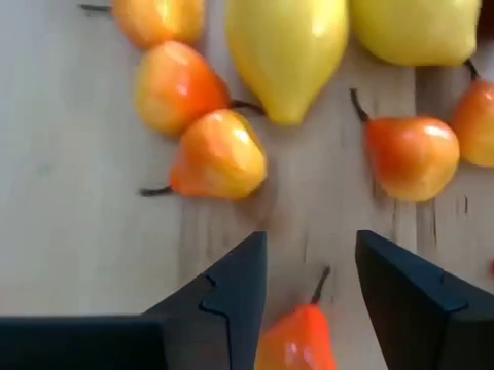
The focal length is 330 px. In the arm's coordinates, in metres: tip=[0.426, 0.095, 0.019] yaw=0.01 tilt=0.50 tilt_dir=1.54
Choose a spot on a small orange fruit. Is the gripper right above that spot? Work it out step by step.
Small orange fruit: at (295, 339)
Going straight down, the gripper lands at: (311, 240)
Offset right in the image ≈ -0.007 m
Offset up in the image ≈ -0.034 m
Image right, in the arm's axes = (cos(yaw), sin(yaw)) = (cos(0.01), sin(0.01)) = (1.000, 0.010)
Image up, in the arm's axes = (-sin(yaw), cos(yaw)) = (-0.010, 1.000)
Move = offset right × image right + offset up × image up = -0.007 × (1.000, 0.010) + (-0.034) × (-0.010, 1.000) = (-0.007, -0.034) m
Target = tip + move = (0.426, 0.095) + (-0.007, -0.034) = (0.419, 0.061) m
Length of the move = √((-0.007)² + (-0.034)²) = 0.035 m
Lined up (within 0.02 m)? 0.035 ≥ 0.02, so no
